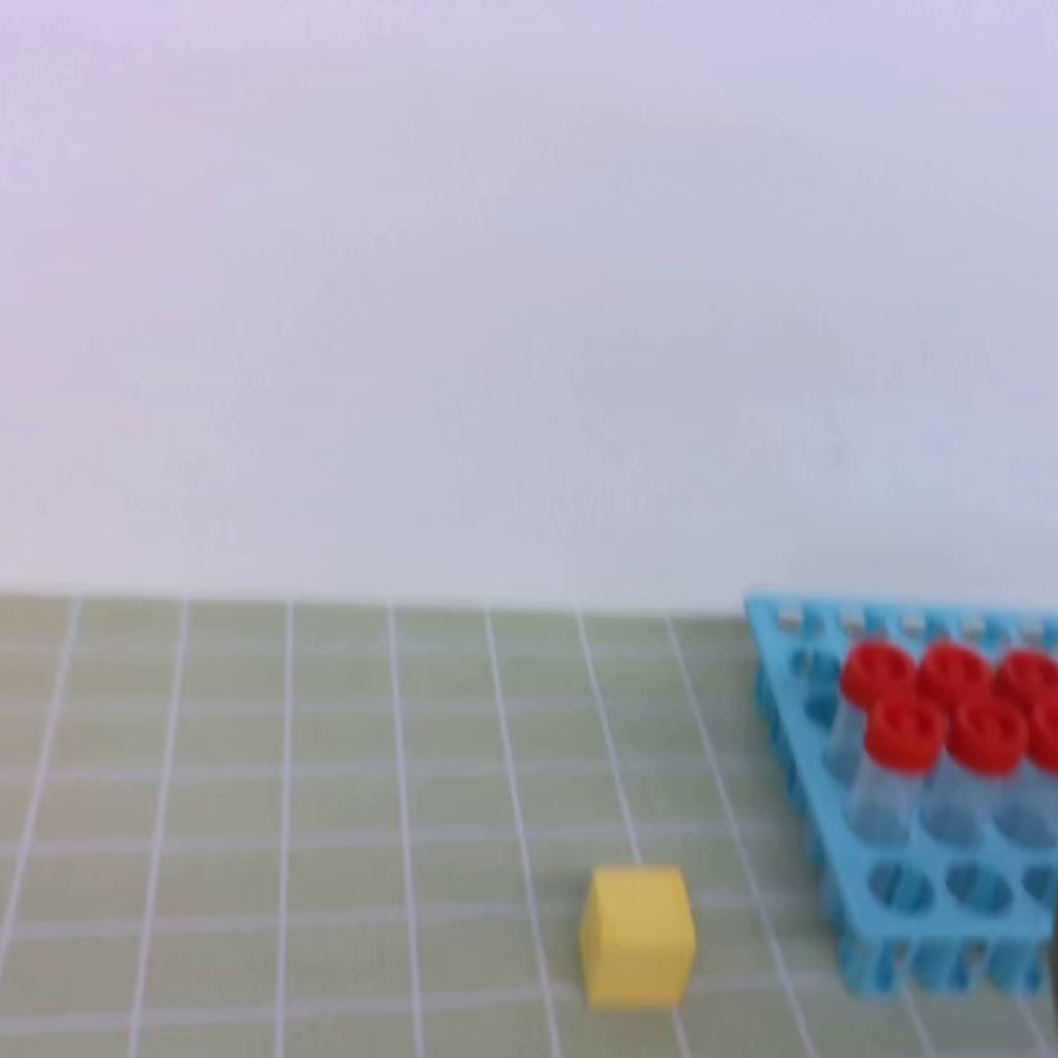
Determine the physical width of the test tube at x=907, y=726.
0.029 m
Need depth of the test tube at x=907, y=726 from the camera.
0.564 m
